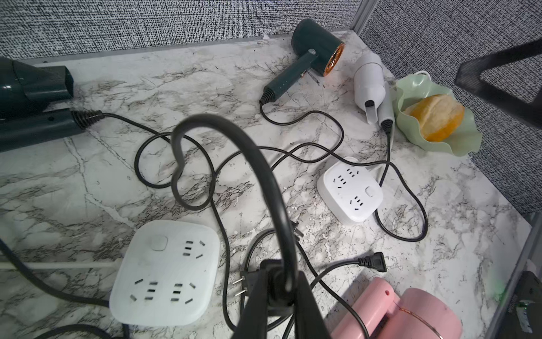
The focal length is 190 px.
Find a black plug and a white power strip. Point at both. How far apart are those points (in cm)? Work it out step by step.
Black plug: at (373, 262), depth ≈ 29.0 cm
White power strip: at (349, 188), depth ≈ 31.4 cm
Gap across the image ≈ 10.7 cm
Depth gap = 31.4 − 29.0 = 2.4 cm
Total distance = √(gap across the image² + depth gap²) = √(10.7² + 2.4²) = 11.0 cm
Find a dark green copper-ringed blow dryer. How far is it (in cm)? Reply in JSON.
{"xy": [319, 47], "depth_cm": 42.1}
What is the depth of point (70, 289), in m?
0.199
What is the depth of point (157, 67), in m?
0.346
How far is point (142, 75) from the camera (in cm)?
33.0
